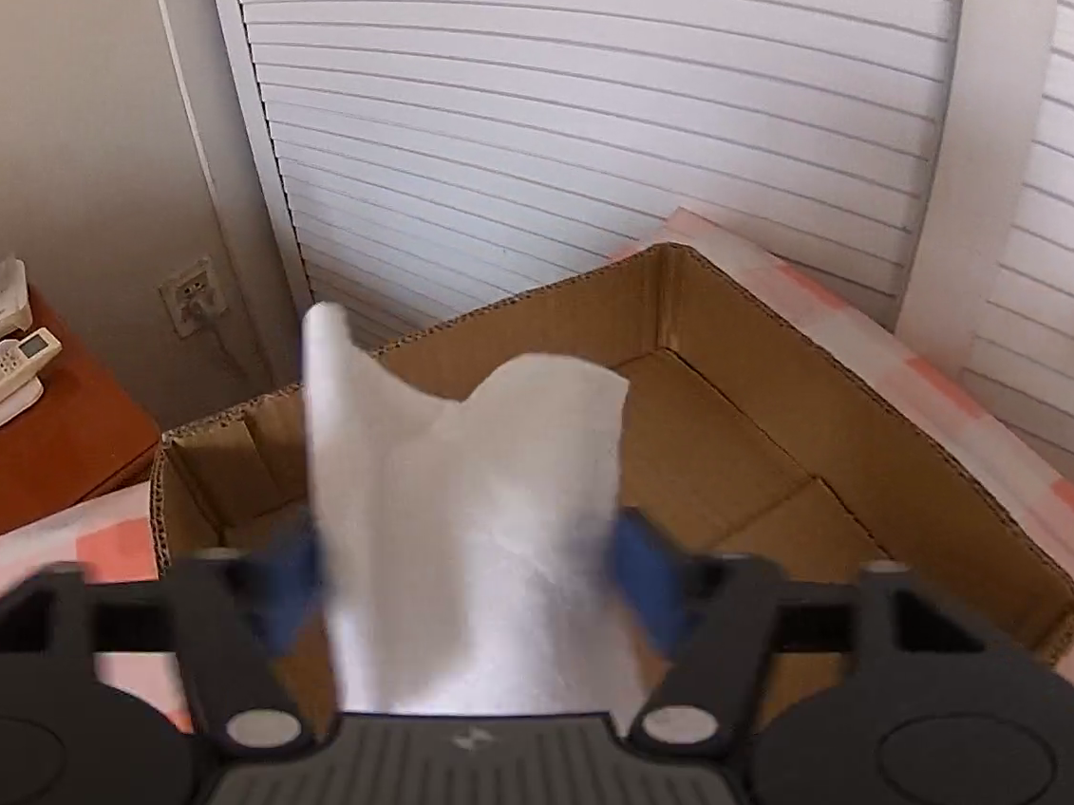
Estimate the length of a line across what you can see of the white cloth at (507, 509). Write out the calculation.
Real size ≈ 6.3 cm
Opposite edges: (318, 521), (615, 503)
Size in pixels = sqrt((615 - 318)^2 + (521 - 503)^2) = 298 px
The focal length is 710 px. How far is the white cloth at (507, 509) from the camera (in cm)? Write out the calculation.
Distance from the camera = focal length * real size / size in pixels = 710 * 6.3 / 298 = 15.0 cm
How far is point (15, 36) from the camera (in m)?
0.59
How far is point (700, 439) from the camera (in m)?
0.31
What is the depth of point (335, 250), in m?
0.86
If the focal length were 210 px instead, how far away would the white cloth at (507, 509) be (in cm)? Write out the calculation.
Distance from the camera = focal length * real size / size in pixels = 210 * 6.3 / 298 = 4.4 cm
